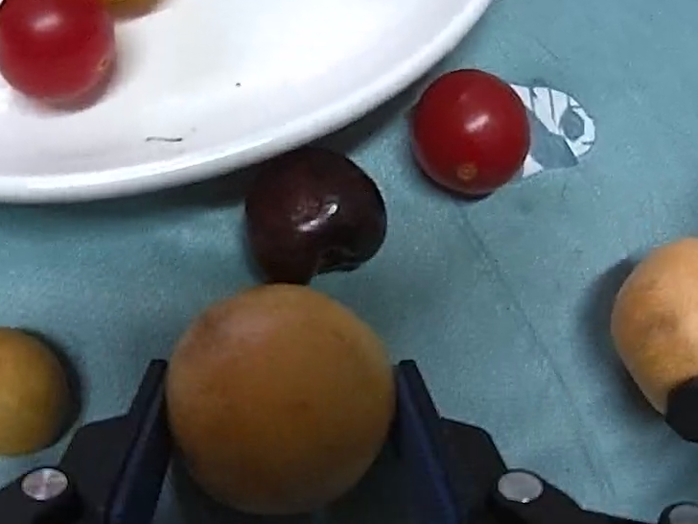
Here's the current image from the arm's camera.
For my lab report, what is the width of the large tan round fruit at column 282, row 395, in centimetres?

4.2 centimetres

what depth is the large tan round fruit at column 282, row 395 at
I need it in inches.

3.8 inches

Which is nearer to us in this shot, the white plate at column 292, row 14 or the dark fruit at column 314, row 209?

The dark fruit

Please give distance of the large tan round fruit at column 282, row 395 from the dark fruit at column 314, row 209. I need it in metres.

0.042 metres

